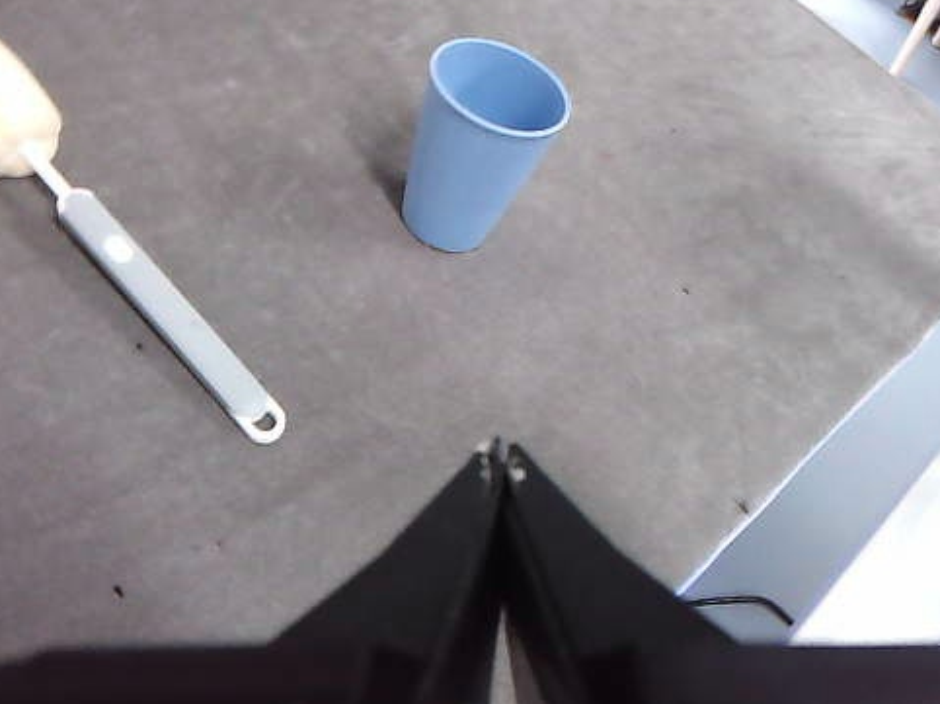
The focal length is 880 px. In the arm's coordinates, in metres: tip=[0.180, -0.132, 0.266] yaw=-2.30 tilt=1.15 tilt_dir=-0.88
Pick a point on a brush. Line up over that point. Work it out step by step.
Brush: at (96, 227)
Going straight down, the gripper lands: below the image
Error right in the image ≈ -0.135 m
Error up in the image ≈ 0.260 m
Image right, in the arm's axes = (cos(yaw), sin(yaw)) = (cos(-2.30), sin(-2.30)) = (-0.666, -0.746)
Image up, in the arm's axes = (-sin(yaw), cos(yaw)) = (0.746, -0.666)
Move = error right * image right + error up * image up = -0.135 * (-0.666, -0.746) + 0.260 * (0.746, -0.666) = (0.284, -0.072) m
Goal = tip + move = (0.180, -0.132) + (0.284, -0.072) = (0.464, -0.204) m
Length of the move = sqrt(0.284^2 + (-0.072)^2) = 0.293 m
Lined up before moving (within 0.02 m)? 0.293 >= 0.02, so no
